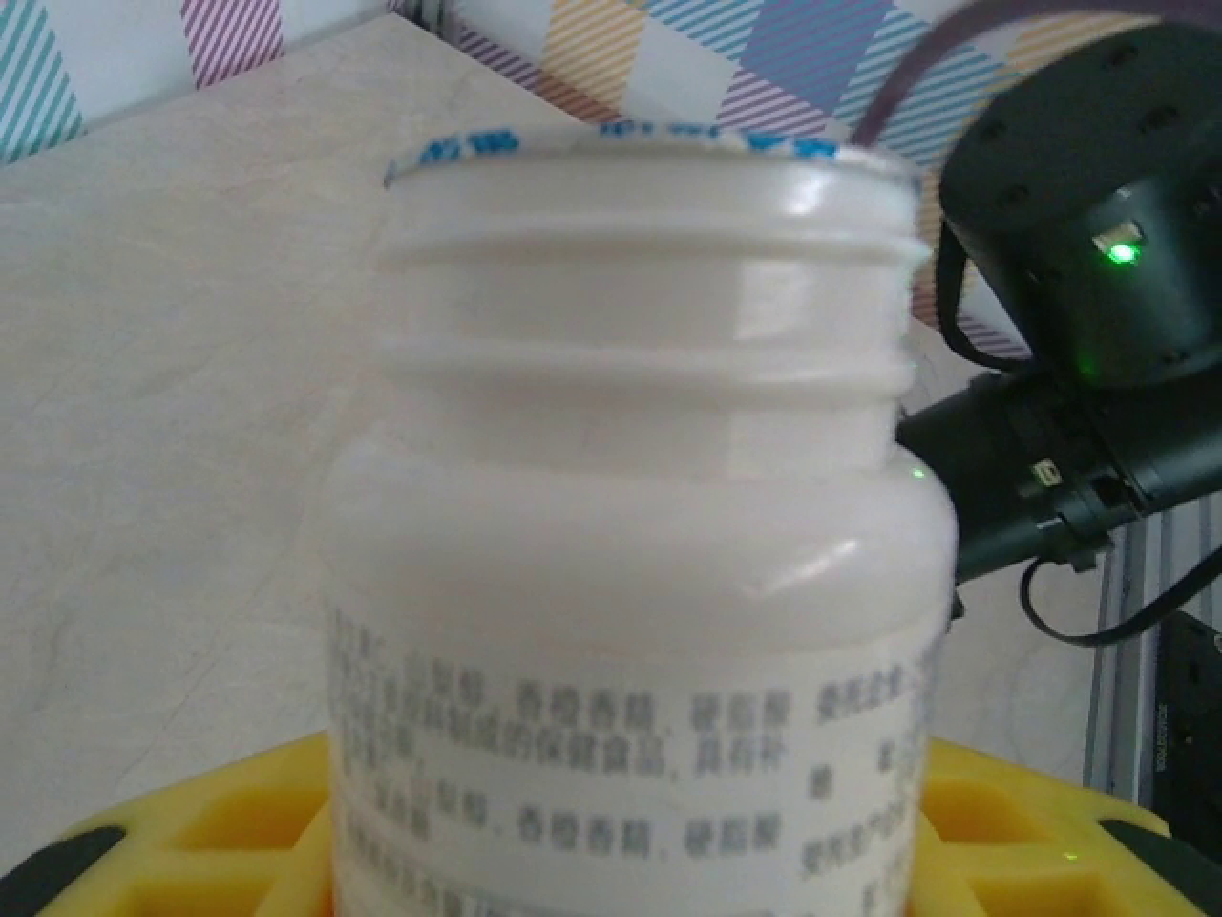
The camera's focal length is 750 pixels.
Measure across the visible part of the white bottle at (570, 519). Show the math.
Physical size: about 4.8 cm
Edge pixels: (323, 519), (953, 519)
Size in the image = 953 - 323 = 630 px
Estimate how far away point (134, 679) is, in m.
0.305
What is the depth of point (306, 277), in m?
0.454
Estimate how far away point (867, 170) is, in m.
0.051
